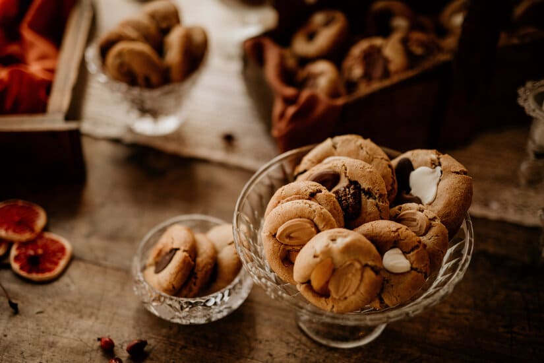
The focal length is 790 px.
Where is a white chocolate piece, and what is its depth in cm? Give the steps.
Location: (425, 183)
Edge pixels: (421, 202), (428, 167)
Span in pixels = √((428 − 421)² + (202 − 167)²) = 36 px
True span ≈ 2.5 cm
Distance = focal length × true span / span in pixels = 790 × 2.5 / 36 = 54.9 cm
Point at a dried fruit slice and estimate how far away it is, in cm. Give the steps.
Location: (41, 257)
Edge pixels: (11, 264), (71, 249)
Span in pixels = √((71 − 11)² + (264 − 249)²) = 62 px
True span ≈ 5.2 cm
Distance = focal length × true span / span in pixels = 790 × 5.2 / 62 = 66.3 cm
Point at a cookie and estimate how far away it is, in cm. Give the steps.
Location: (353, 152)
Edge pixels: (312, 149), (392, 167)
Span in pixels = √((392 − 312)² + (167 − 149)²) = 82 px
True span ≈ 6.2 cm
Distance = focal length × true span / span in pixels = 790 × 6.2 / 82 = 59.7 cm
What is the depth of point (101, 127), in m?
0.79
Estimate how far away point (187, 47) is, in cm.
73.6
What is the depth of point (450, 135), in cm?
75.4
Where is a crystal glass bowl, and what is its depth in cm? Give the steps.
Location: (289, 293)
Edge pixels: (233, 220), (423, 309)
Span in pixels = √((423 − 233)² + (309 − 220)²) = 210 px
True span ≈ 15.4 cm
Distance = focal length × true span / span in pixels = 790 × 15.4 / 210 = 57.9 cm
